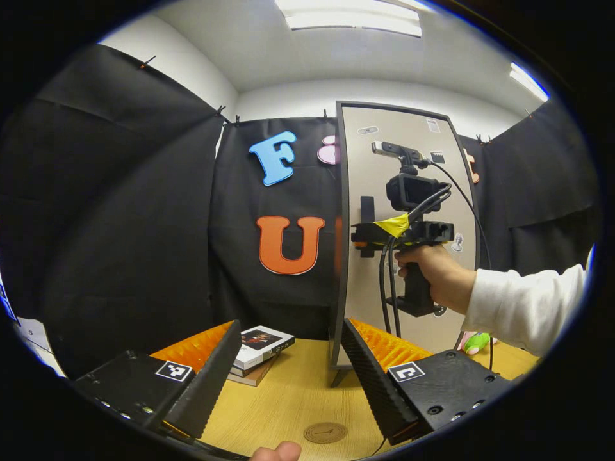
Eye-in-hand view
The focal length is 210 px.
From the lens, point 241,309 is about eight hundred eighty-seven millimetres away.
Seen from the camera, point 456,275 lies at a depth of one hundred ninety-four millimetres.
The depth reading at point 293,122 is one thousand twenty-seven millimetres.
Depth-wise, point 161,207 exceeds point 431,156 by two hundred twenty-eight millimetres.
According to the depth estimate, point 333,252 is eight hundred sixty-eight millimetres from the camera.
